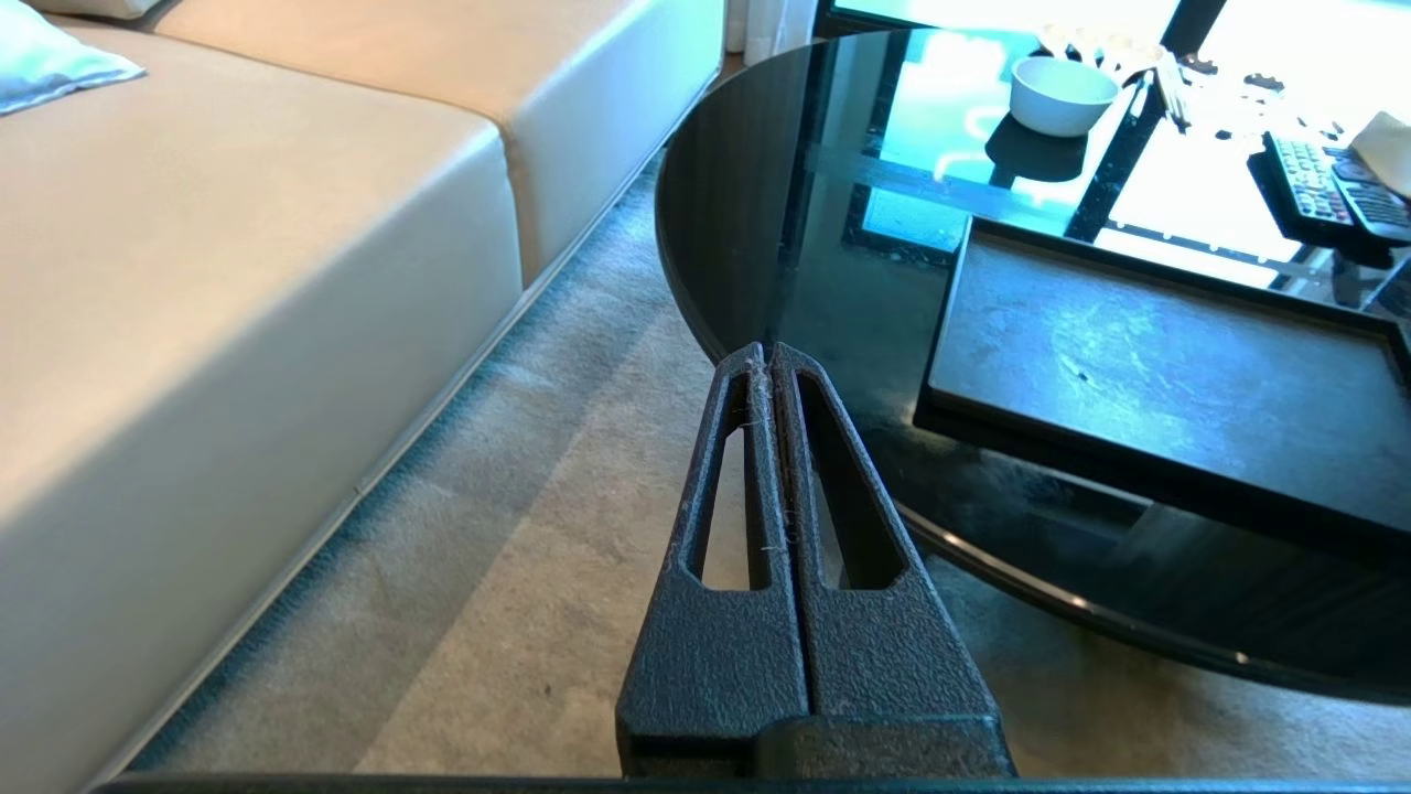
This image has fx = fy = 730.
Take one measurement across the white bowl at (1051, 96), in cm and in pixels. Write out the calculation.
Actual size ≈ 10.4 cm
Edges: (1011, 91), (1111, 104)
Size in pixels = √((1111 − 1011)² + (104 − 91)²) = 101 px
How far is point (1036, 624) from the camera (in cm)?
88.6
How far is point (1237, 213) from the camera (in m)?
0.730
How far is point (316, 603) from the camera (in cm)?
85.4
